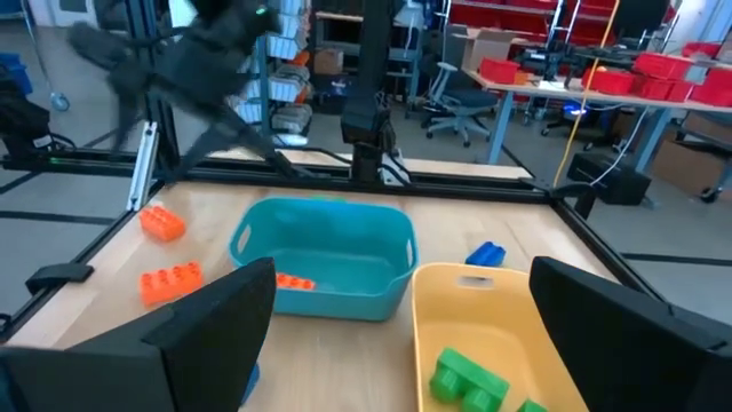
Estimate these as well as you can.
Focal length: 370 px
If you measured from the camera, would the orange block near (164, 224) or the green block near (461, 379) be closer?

It's the green block.

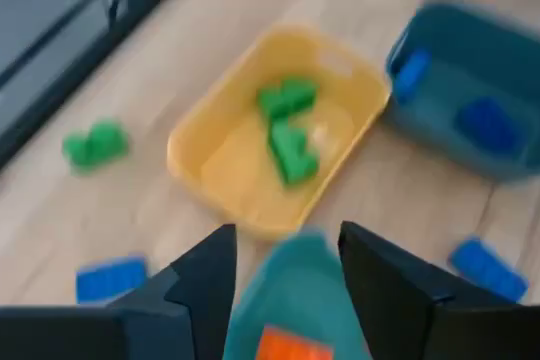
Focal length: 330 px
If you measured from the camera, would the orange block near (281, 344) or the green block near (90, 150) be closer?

It's the orange block.

